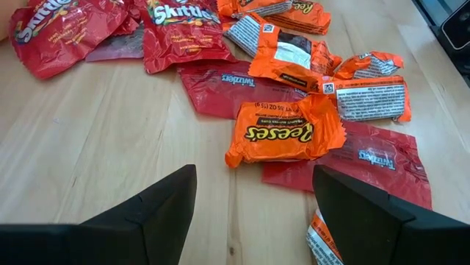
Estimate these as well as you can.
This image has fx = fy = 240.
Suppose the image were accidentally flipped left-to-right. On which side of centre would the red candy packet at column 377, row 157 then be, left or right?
left
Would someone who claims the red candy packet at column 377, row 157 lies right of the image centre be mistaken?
no
